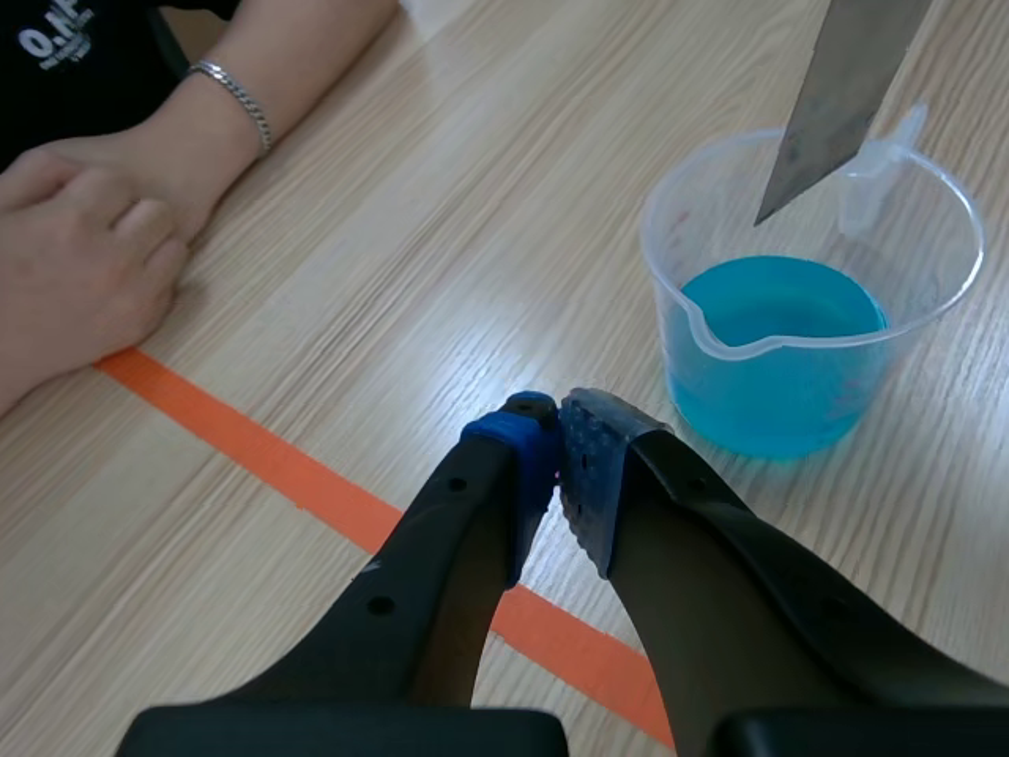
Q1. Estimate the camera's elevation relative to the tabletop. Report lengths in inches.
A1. Roughly 8.7in.

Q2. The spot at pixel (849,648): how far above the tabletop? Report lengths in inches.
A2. Roughly 6.1in.

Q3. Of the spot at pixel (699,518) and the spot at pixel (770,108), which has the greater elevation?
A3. The spot at pixel (699,518).

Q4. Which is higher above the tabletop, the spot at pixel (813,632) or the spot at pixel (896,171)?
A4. The spot at pixel (813,632).

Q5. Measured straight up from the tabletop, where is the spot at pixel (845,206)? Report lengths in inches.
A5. Roughly 2.4in.

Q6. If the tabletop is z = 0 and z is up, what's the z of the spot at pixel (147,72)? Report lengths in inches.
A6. Roughly 1.6in.

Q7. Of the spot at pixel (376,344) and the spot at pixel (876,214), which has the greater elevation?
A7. The spot at pixel (876,214).

